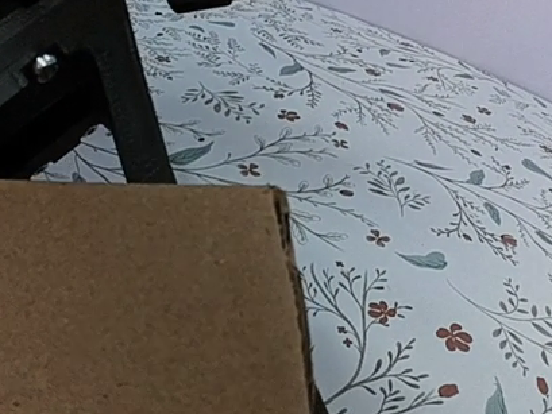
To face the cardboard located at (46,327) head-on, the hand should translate 3.4 centimeters to the left and 3.8 centimeters up.
